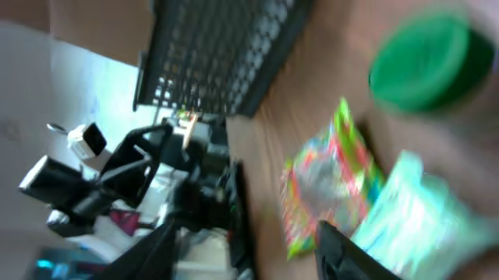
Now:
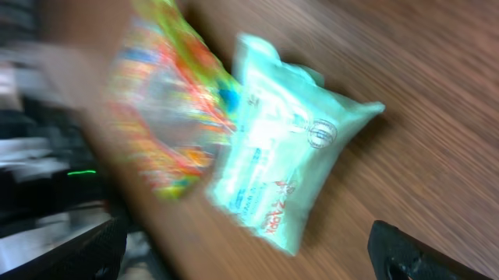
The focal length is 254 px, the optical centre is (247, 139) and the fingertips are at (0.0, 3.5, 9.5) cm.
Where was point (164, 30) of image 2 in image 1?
[338, 134]
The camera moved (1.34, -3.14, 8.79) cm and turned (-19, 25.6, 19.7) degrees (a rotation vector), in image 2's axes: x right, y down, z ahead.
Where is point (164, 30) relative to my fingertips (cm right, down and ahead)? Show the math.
Same point in image 1: (338, 134)
Lens distortion: small
With the camera's turn undone = (338, 134) rotated by (19, -25.6, -19.7) degrees = (202, 37)
Shift in x = 202 − 164 = 38 px
Pixels from centre = 202 − 247 = -45 px
Depth = (focal length × move right − pixels from centre × move ahead) ÷ shift = (254 × 1.34 − (-45) × 8.79) ÷ 38 = (340.36 − (-395.55)) ÷ 38 = 735.91 ÷ 38 = 19.4 cm
Right of the camera = (x − centre x) × depth ÷ focal length = (164 − 247) × 19.4 ÷ 254 = -6.3 cm
Down from the camera = (y − centre y) × depth ÷ focal length = (30 − 139) × 19.4 ÷ 254 = -8.3 cm
From the fingertips = (right, down, depth) − fingertips = (-6.3, -8.3, 19.4) − (0.0, 3.5, 9.5) = (-6.3, -11.8, 9.9) cm
Between the fingers? no
